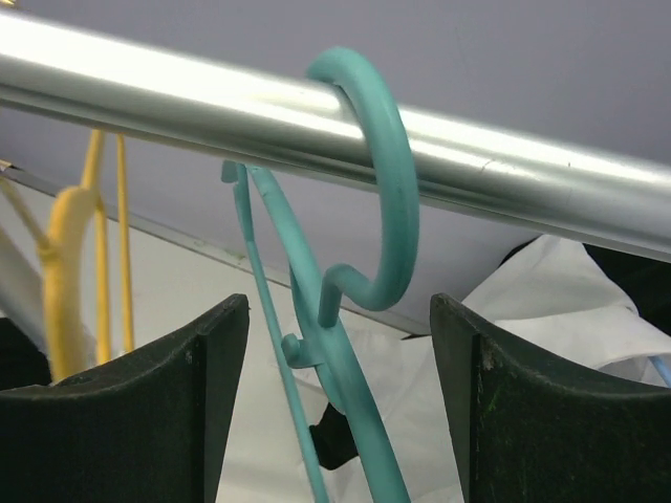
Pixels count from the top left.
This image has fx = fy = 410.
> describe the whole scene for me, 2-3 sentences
A shiny metal rod runs across the top of the view, with a teal plastic hanger hooked over it and yellow hangers out of focus on the left. Two black gripper fingers come in from the bottom on either side of the teal hanger. Behind are a plain grey surface, a pale surface and some white and black material that looks like fabric.
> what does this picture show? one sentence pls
A black two-finger gripper is positioned around a teal plastic hanger that hangs from a shiny metal rod, with yellow hangers off to the left.
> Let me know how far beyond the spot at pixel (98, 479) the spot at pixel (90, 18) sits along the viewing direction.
About 16.4 inches
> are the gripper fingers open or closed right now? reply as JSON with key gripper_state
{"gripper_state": "open"}
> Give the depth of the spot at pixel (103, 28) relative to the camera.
About 19.0 inches
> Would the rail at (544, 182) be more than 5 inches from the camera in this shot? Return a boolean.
False
